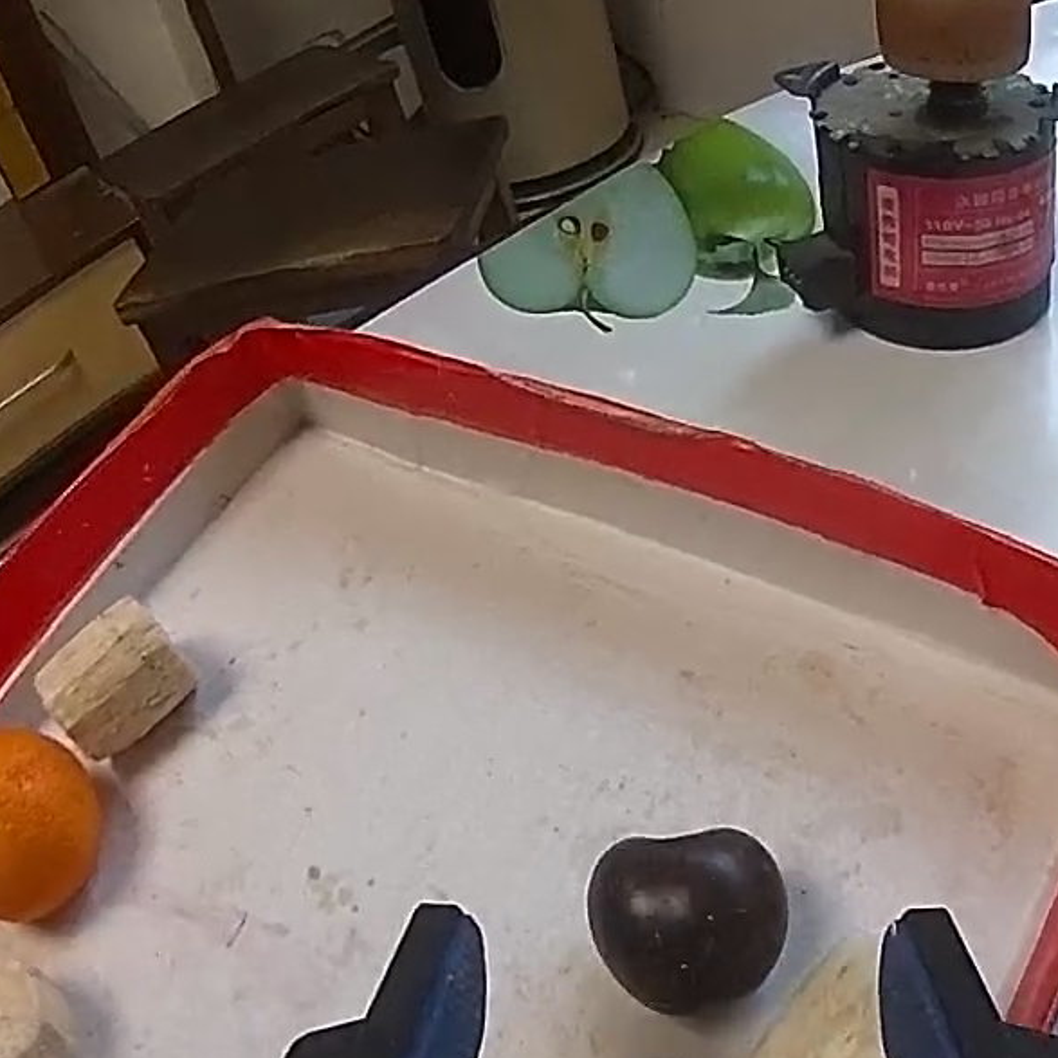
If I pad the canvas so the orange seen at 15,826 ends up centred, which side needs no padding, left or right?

right

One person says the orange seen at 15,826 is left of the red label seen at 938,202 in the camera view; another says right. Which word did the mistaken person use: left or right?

right

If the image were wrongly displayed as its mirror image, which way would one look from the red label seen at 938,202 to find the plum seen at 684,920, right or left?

right

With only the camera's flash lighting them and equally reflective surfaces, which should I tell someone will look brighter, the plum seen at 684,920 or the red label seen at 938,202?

the plum

